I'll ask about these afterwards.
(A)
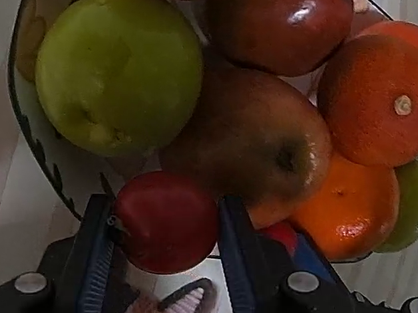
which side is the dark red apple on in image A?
right
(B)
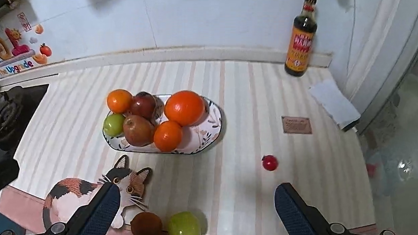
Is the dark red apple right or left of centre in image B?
left
